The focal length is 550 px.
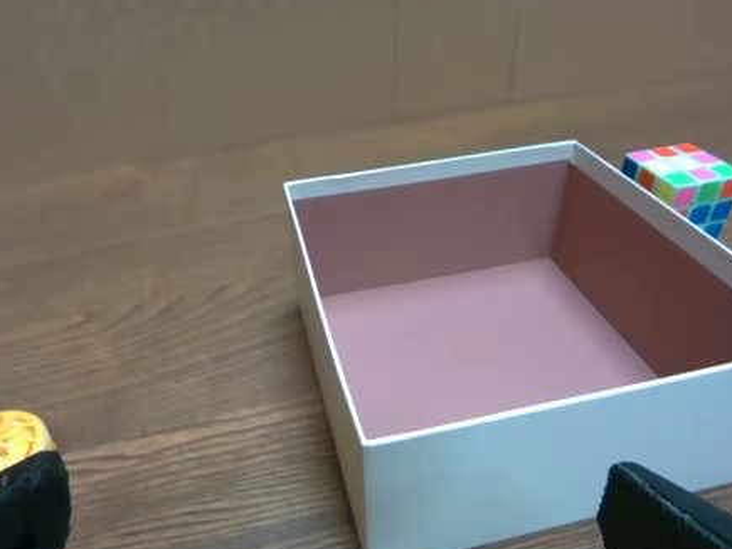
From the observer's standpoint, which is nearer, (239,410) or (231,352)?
(239,410)

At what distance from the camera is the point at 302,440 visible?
11.12 inches

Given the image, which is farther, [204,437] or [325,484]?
[204,437]

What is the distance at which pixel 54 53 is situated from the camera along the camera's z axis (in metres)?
0.478

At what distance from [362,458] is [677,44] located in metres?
0.718

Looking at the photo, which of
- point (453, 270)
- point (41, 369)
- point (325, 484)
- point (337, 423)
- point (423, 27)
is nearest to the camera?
point (337, 423)

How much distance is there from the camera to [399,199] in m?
0.340

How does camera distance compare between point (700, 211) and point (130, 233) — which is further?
point (130, 233)

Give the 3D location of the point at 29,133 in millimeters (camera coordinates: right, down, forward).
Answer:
(-324, -135, 509)

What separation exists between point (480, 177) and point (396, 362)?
0.126m

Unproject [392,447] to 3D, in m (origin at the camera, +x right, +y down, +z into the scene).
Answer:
(0.008, 0.056, 0.176)

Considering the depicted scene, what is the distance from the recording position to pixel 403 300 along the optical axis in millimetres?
370

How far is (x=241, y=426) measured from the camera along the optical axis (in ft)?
0.951

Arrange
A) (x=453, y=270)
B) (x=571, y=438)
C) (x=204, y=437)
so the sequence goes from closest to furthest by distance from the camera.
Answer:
(x=571, y=438) < (x=204, y=437) < (x=453, y=270)

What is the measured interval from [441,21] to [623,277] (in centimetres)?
36.7

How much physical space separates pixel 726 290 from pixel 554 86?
46.5 centimetres

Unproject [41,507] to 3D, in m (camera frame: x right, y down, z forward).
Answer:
(-0.052, 0.037, 0.083)

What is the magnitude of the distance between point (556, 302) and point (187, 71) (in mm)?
400

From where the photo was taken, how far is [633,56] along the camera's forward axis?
0.676m

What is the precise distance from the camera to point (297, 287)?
15.08 inches

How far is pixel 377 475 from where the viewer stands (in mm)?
185

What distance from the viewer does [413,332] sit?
1.129ft

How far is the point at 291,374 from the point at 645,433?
0.186 m
